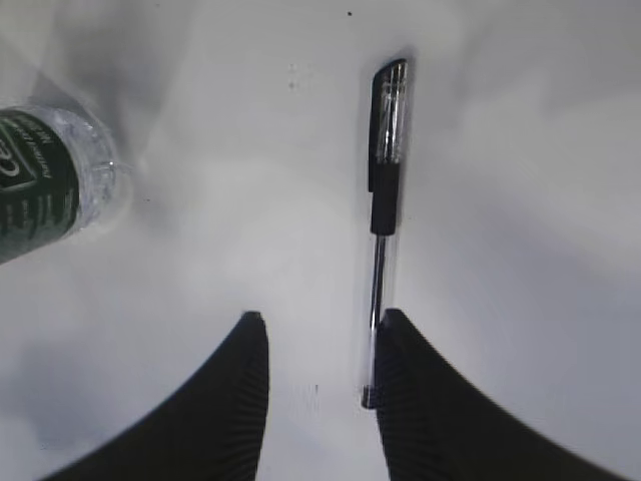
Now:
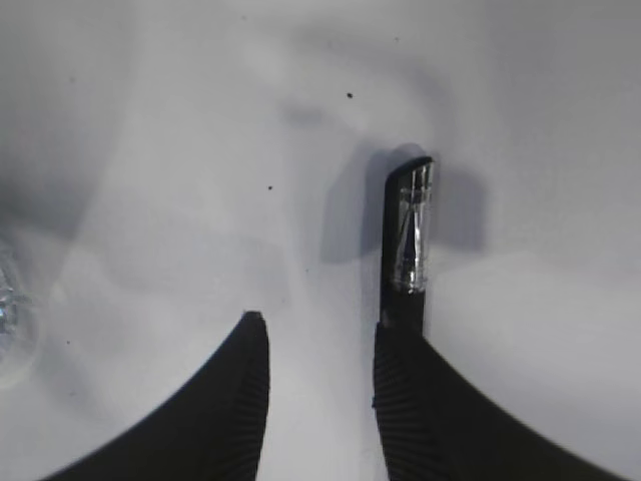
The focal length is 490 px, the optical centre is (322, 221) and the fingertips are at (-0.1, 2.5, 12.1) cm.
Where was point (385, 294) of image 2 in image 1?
[371, 165]
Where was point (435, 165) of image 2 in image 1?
[409, 63]
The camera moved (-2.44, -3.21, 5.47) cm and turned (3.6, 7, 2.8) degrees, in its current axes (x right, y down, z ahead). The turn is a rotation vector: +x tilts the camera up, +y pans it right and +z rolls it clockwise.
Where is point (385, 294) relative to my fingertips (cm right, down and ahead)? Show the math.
Match in image 1: (371, 165)
Lens distortion: small
With the camera's turn undone = (371, 165) rotated by (-3.6, -7, -2.8) degrees = (309, 195)
Disparity in y = 195 - 294 = -99 px
Pixels from centre = 195 - 221 = -26 px
Depth = (focal length × move down - pixels from centre × move ahead) / disparity = (490 × (-3.21) - (-26) × 5.47) / (-99) = (-1572.9 - (-142.22)) / (-99) = -1430.68 / (-99) = 14.5 cm
Right of the camera = (x - centre x) × depth / focal length = (385 - 322) × 14.5 / 490 = 1.9 cm
Down from the camera = (y - centre y) × depth / focal length = (294 - 221) × 14.5 / 490 = 2.2 cm
Offset = (right, down, depth) - fingertips = (1.9, 2.2, 14.5) - (-0.1, 2.5, 12.1) = (2.0, -0.3, 2.4) cm
If I closed now, would that point be between the fingertips? no
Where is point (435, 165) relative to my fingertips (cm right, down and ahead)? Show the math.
Match in image 1: (409, 63)
Lens distortion: small
With the camera's turn undone = (409, 63) rotated by (-3.6, -7, -2.8) degrees = (340, 96)
Disparity in x = 340 - 435 = -95 px
Pixels from centre = 340 - 322 = 18 px
Depth = (focal length × move right - pixels from centre × move ahead) / disparity = (490 × (-2.44) - 18 × 5.47) / (-95) = (-1195.6 - 98.46) / (-95) = -1294.06 / (-95) = 13.6 cm
Right of the camera = (x - centre x) × depth / focal length = (435 - 322) × 13.6 / 490 = 3.1 cm
Down from the camera = (y - centre y) × depth / focal length = (165 - 221) × 13.6 / 490 = -1.6 cm
Offset = (right, down, depth) - fingertips = (3.1, -1.6, 13.6) - (-0.1, 2.5, 12.1) = (3.2, -4.1, 1.5) cm
If I closed now, would that point be between the fingertips? no
